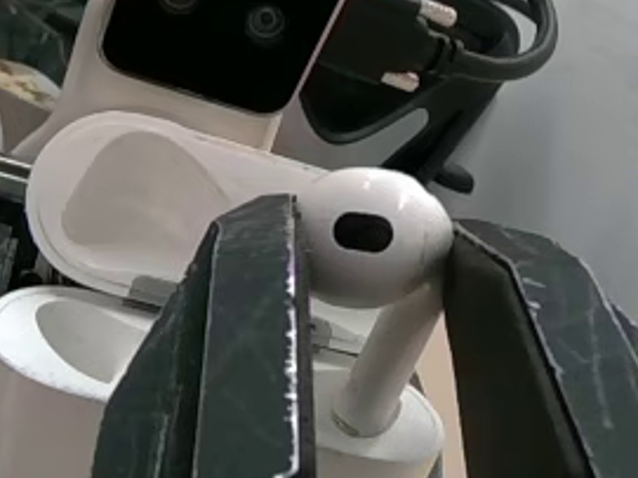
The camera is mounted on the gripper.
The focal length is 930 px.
Is the spot at pixel (500, 314) farther from the camera than the spot at pixel (394, 309), or is it the other way around?
The spot at pixel (394, 309)
Is the spot at pixel (283, 354) farther from the camera than the spot at pixel (60, 465), or is it the other way around?
The spot at pixel (60, 465)
Is the spot at pixel (205, 432) farther from the camera than the spot at pixel (22, 434), or is it the other way around?
The spot at pixel (22, 434)
How far does the spot at pixel (394, 309) sit from the spot at pixel (500, 314)?
~26 millimeters
please estimate depth for the spot at pixel (337, 239)
~97 millimeters
Any idea how far the spot at pixel (205, 432) is from the spot at pixel (283, 354)?
~9 millimeters
